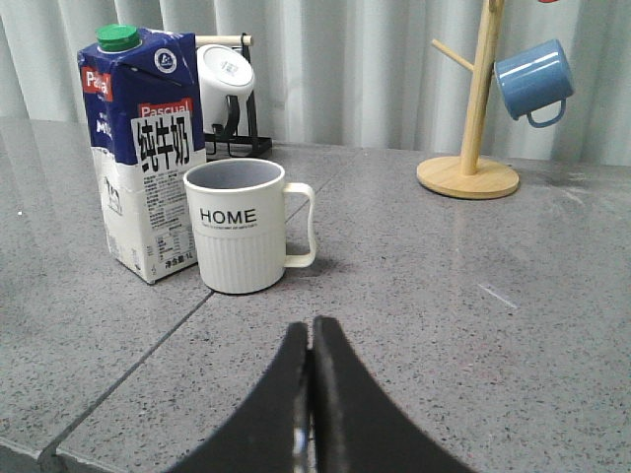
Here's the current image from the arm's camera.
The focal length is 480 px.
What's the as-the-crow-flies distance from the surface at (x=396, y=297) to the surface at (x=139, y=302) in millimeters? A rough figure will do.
213 mm
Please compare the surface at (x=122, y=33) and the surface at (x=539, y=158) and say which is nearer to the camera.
The surface at (x=122, y=33)
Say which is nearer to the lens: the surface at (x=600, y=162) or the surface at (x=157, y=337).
The surface at (x=157, y=337)
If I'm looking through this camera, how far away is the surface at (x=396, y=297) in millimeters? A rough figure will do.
401 mm
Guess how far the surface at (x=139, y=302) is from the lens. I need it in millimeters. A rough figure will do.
405 mm
